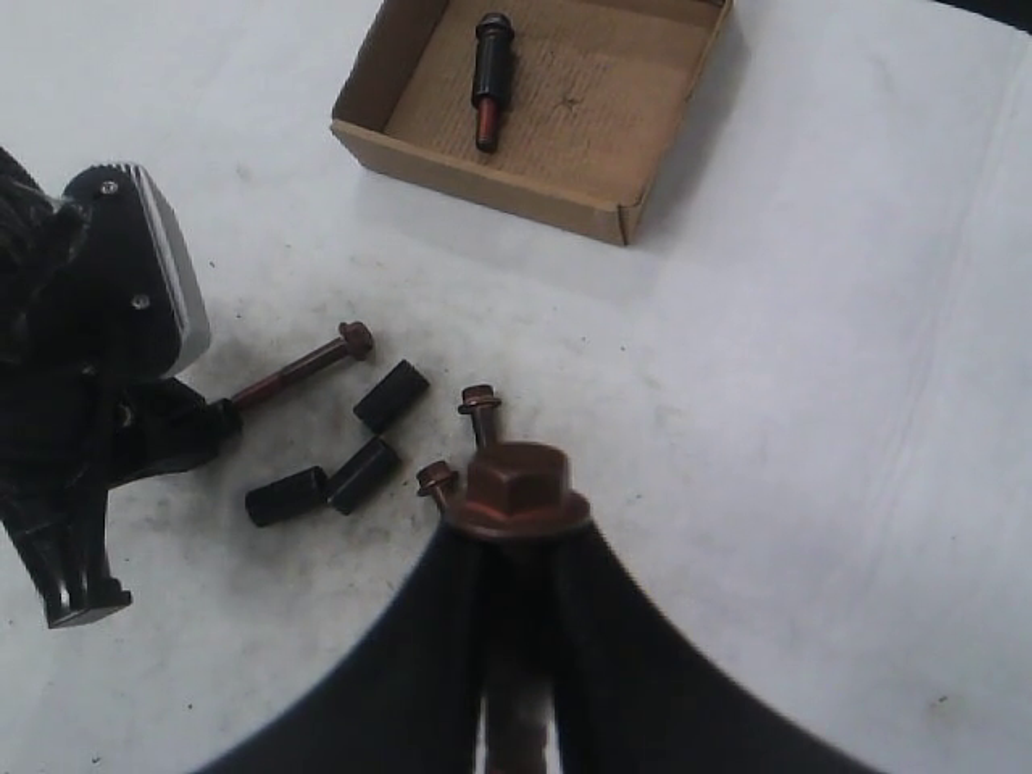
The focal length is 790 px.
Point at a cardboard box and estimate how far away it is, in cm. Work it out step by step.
Position in the image: (486, 179)
Edges: (368, 31), (678, 124)
Size in pixels = √((678 − 368)² + (124 − 31)²) = 324 px
Physical size ≈ 16.1 cm
Distance from the camera = focal length × physical size / size in pixels = 790 × 16.1 / 324 = 39.3 cm
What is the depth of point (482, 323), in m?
0.38
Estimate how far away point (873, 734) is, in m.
0.29
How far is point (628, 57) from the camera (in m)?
0.41
